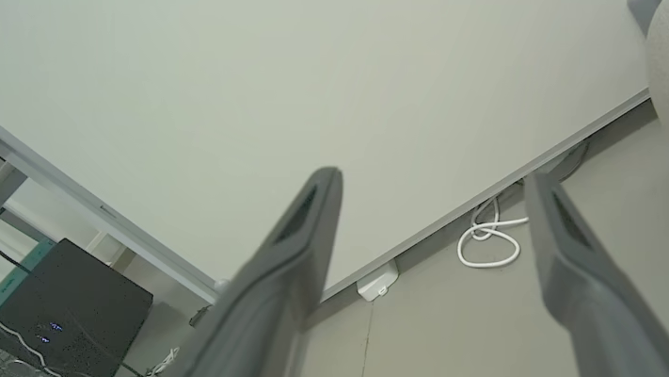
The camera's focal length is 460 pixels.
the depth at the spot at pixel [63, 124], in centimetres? 86.1 centimetres
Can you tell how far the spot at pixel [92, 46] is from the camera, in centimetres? 76.9 centimetres
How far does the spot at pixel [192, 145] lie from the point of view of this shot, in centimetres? 84.8 centimetres
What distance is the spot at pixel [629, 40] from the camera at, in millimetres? 622 millimetres
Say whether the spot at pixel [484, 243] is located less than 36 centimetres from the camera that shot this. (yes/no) No
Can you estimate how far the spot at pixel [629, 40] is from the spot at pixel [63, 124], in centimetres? 93.6 centimetres
